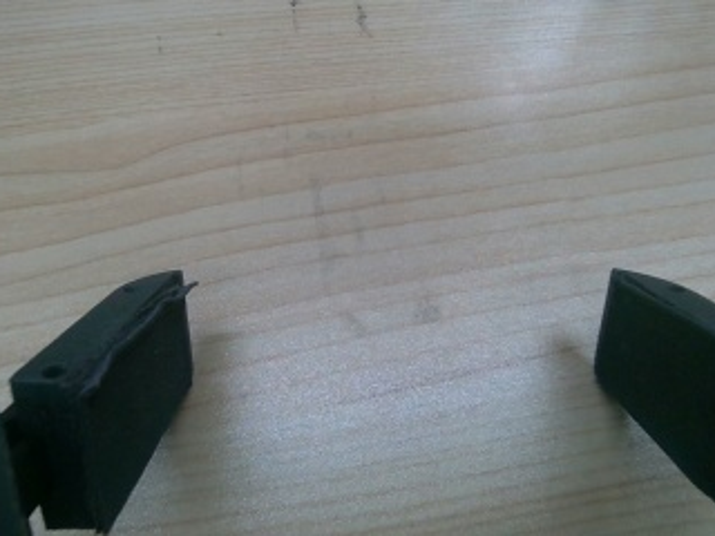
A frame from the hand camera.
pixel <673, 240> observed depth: 12.1cm
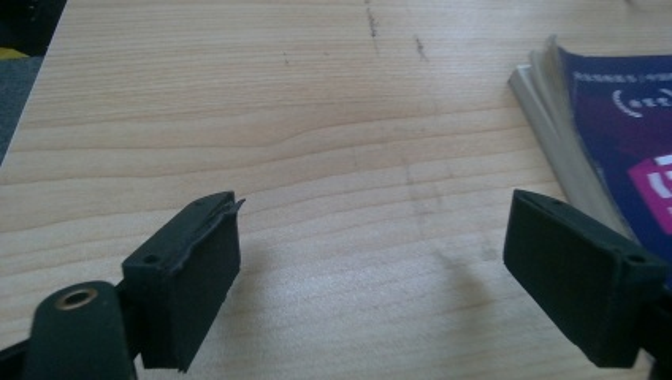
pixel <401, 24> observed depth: 17.3cm
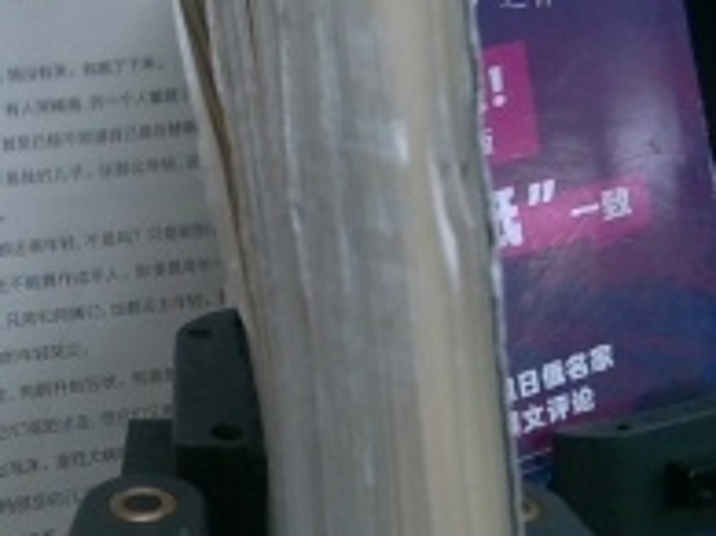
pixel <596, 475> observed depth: 15.2cm
